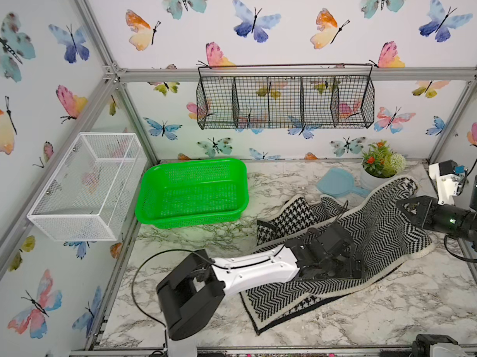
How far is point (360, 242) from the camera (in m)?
0.894
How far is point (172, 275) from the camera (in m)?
0.495
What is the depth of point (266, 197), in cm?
112.0
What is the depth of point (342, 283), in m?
0.885
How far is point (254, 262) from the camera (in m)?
0.523
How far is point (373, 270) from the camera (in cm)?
83.7
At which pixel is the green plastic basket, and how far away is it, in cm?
(175, 194), 112.3 cm
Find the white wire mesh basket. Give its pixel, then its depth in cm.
(100, 175), 92.2 cm
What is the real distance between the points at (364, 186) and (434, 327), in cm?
50.1
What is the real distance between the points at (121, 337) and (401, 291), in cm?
81.8
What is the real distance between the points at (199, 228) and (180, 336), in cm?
57.8
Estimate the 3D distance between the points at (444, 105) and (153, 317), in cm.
110.4
